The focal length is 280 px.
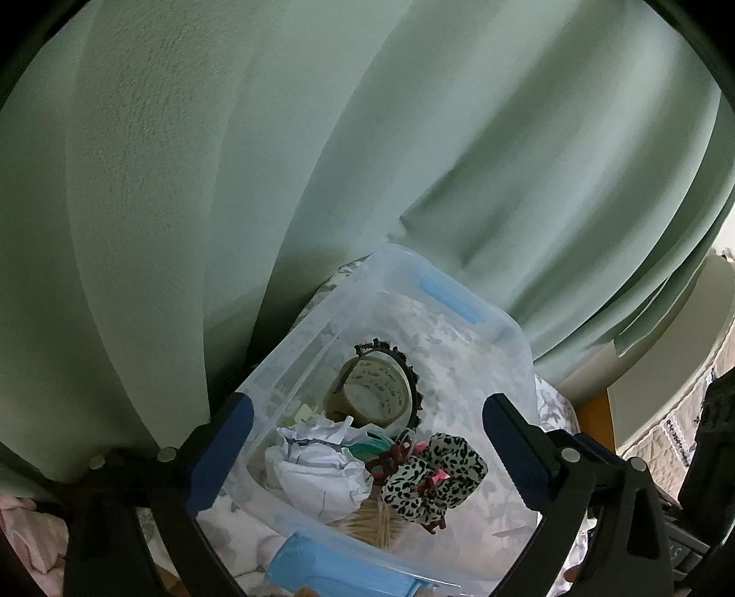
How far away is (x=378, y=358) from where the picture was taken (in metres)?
0.35

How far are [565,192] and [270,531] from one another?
57.9 cm

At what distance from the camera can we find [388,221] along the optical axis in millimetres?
466

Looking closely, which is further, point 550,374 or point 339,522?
point 550,374

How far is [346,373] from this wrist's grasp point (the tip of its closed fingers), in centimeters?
16.7

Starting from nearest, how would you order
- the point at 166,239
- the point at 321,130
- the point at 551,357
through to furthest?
the point at 166,239
the point at 321,130
the point at 551,357

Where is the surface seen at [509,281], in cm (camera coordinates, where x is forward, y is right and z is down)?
(46.5, 26.2, -6.3)

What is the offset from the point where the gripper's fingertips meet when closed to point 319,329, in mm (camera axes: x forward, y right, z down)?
(57, -31, -25)

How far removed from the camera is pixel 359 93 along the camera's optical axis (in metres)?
0.28

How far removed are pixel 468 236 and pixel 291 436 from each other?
1.339ft

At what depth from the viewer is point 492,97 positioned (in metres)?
0.30

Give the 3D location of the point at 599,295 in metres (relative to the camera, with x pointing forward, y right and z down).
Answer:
(0.379, 0.422, -0.037)

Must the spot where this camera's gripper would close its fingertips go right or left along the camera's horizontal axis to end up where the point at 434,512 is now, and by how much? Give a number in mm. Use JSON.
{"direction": "right", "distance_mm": 57}

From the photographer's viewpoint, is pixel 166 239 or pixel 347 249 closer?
pixel 166 239

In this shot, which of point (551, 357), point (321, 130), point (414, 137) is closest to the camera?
point (321, 130)

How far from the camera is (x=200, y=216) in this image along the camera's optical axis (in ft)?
0.41

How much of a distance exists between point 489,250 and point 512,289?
0.10m

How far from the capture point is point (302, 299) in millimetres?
525

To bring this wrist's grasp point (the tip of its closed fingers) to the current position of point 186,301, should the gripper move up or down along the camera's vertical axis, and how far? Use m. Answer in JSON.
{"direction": "up", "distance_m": 0.044}

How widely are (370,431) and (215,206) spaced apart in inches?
9.62

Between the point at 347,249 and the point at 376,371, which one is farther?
the point at 347,249

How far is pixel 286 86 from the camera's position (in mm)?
155

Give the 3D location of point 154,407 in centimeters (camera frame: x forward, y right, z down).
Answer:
(16.6, -16.5, 7.1)

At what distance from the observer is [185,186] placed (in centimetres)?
10.2

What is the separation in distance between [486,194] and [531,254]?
0.440ft

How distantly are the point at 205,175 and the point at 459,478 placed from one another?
268 mm

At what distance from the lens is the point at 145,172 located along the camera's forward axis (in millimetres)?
77
